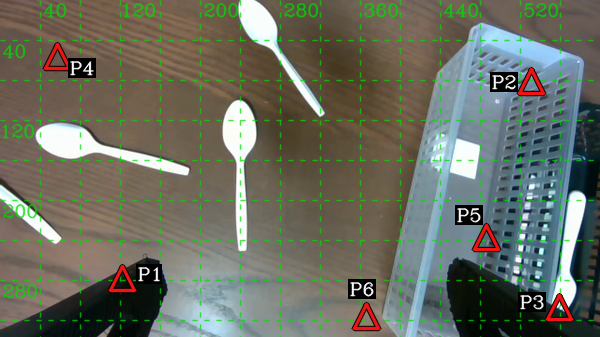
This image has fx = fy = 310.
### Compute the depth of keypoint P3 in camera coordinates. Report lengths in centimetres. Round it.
36

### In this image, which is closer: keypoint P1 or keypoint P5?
keypoint P1

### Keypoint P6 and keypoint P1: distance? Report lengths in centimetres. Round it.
32

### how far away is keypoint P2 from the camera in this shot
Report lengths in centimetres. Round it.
36

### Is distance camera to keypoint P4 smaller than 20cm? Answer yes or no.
no

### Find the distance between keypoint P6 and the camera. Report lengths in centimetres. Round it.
34

